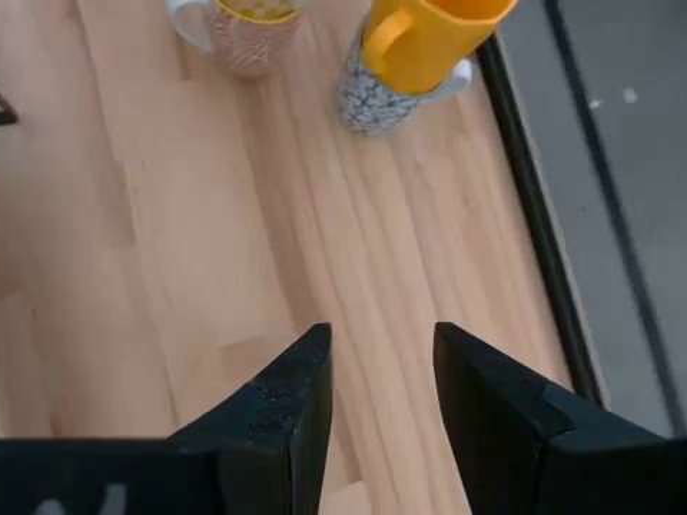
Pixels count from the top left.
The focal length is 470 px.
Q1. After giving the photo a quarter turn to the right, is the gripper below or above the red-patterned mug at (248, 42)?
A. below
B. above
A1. A. below

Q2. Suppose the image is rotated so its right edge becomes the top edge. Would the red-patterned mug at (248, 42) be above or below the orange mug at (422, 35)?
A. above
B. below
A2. B. below

